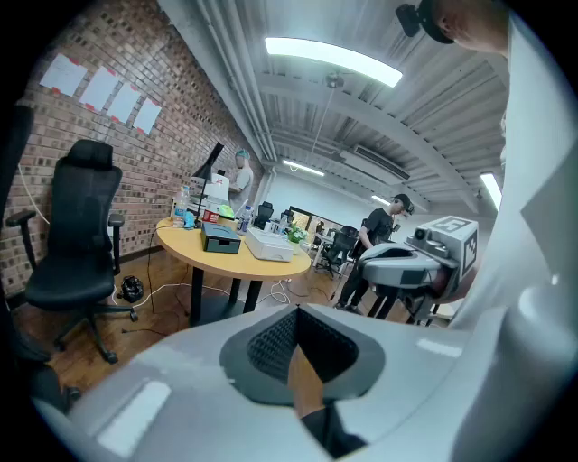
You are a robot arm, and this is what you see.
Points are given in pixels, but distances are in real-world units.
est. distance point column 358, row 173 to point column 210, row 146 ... 314 cm.
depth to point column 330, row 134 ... 233 cm.
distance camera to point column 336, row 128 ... 209 cm.
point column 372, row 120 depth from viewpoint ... 133 cm.
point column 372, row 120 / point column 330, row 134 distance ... 115 cm.
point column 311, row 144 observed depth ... 259 cm.
